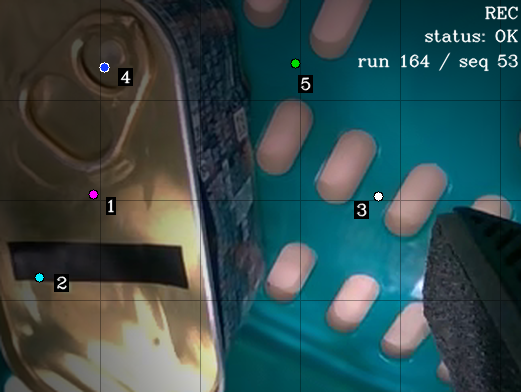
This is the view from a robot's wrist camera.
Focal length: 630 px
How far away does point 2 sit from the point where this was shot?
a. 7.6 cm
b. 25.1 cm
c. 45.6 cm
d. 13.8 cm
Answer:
d
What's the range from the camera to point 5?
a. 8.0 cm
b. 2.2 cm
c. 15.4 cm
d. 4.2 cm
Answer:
c
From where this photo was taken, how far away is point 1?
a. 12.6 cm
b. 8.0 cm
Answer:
a
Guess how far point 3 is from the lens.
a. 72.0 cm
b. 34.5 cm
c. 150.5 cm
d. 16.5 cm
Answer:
d
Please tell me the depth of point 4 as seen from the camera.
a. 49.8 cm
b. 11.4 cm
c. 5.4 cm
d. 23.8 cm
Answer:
b
